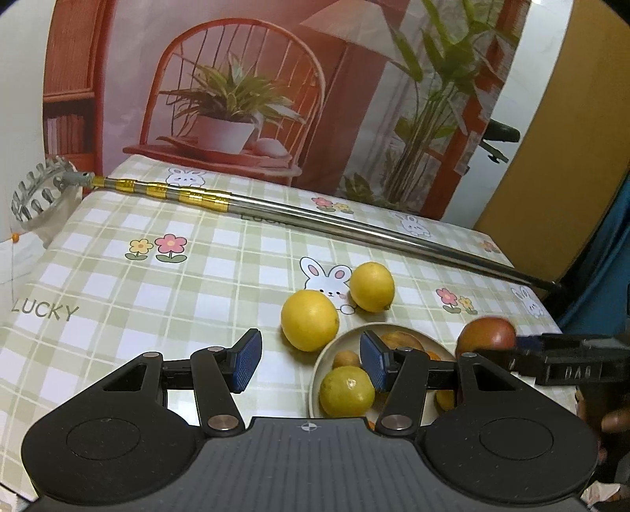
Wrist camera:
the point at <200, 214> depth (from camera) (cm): 39.7
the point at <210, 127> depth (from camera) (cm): 61.1
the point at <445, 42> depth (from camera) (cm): 53.5
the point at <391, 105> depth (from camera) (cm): 65.0
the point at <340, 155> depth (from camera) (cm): 73.1
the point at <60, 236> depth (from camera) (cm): 27.3
